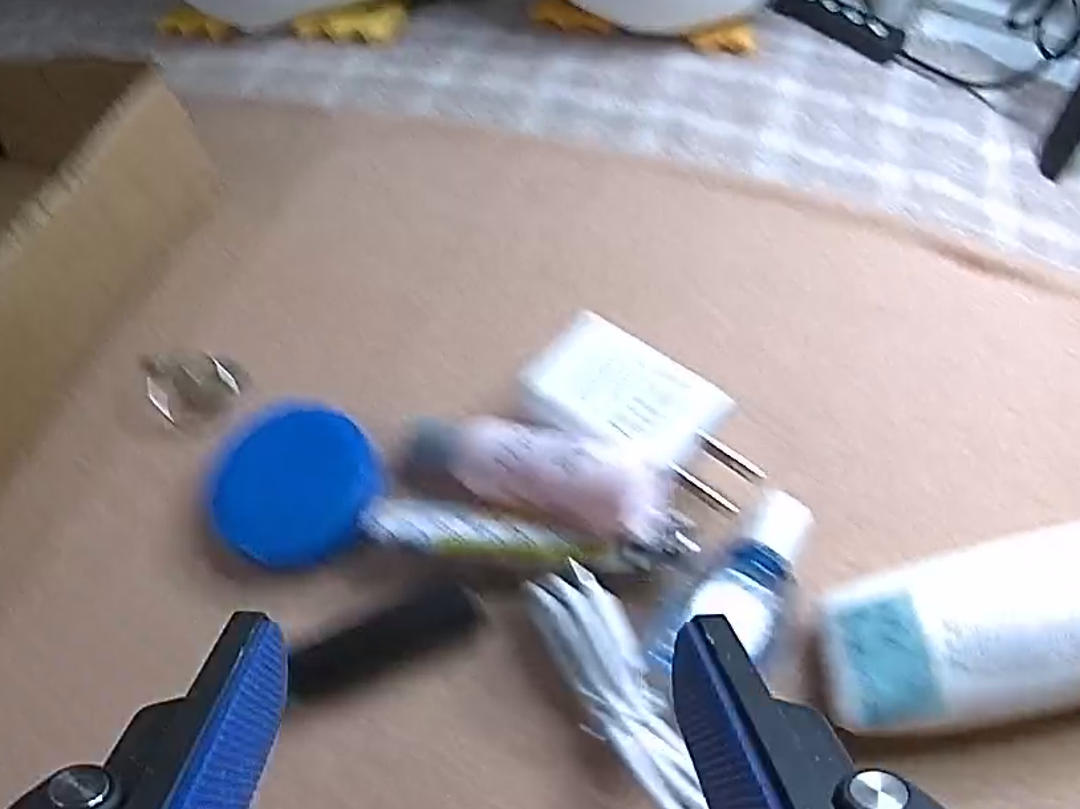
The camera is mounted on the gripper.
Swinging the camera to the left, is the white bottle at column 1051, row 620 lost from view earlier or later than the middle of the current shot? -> Earlier.
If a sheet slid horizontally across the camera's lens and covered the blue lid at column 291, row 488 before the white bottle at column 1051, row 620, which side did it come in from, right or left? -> Left.
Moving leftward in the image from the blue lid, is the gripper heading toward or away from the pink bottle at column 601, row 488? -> Away from.
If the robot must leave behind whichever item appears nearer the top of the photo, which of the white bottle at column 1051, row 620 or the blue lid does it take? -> The white bottle.
